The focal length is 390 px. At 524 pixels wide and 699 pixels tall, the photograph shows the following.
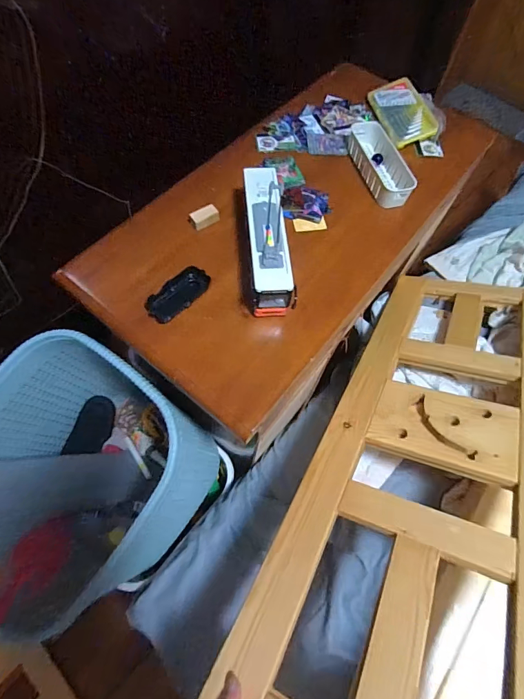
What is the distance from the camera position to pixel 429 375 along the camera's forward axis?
917 millimetres

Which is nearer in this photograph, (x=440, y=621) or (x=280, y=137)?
(x=440, y=621)

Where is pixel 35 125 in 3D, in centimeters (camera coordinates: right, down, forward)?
(-43.2, -42.8, 72.1)

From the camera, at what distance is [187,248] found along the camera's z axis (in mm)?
702

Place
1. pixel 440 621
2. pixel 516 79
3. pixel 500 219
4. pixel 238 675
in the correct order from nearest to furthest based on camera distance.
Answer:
pixel 238 675 → pixel 440 621 → pixel 500 219 → pixel 516 79

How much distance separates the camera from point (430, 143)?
841 millimetres

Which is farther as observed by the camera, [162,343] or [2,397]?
[2,397]

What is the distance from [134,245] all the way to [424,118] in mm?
684

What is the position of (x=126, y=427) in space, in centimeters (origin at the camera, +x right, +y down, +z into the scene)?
(-32.2, 18.1, 94.3)

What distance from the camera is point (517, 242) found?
1082 millimetres

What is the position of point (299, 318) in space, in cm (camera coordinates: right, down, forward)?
(6.2, -5.4, 65.4)

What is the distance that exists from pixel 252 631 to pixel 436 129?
95.9cm

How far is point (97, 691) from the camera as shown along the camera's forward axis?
945 mm

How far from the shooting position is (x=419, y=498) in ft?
2.753

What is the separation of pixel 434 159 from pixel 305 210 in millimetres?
343

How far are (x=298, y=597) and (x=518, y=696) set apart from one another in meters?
0.247

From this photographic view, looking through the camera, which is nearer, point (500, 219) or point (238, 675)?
point (238, 675)

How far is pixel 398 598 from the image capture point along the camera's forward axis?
20.34 inches

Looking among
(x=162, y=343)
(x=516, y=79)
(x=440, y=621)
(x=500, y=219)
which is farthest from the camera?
(x=516, y=79)

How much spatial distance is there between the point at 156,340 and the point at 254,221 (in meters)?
0.251

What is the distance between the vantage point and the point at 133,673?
0.955 meters

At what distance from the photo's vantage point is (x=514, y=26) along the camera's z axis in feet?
5.421

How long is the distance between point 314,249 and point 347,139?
0.309 metres
